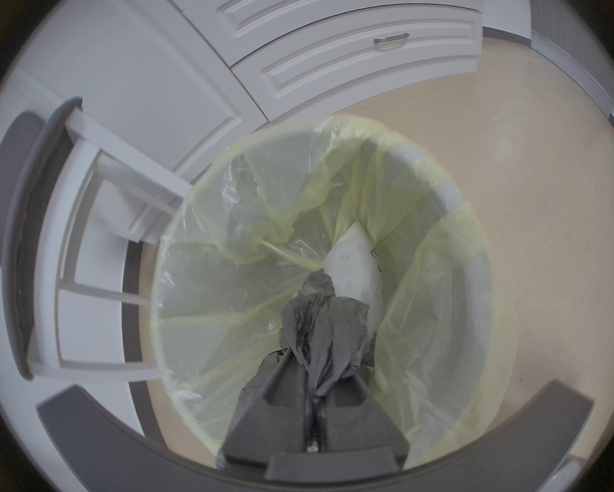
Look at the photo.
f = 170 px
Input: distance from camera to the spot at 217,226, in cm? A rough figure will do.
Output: 15 cm
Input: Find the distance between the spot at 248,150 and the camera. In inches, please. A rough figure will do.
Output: 5 in
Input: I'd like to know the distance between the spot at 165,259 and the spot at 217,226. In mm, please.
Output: 58 mm
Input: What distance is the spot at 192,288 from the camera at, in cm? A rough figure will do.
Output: 15 cm
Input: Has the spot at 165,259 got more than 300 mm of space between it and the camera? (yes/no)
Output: no
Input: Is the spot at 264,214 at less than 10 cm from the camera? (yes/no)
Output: no
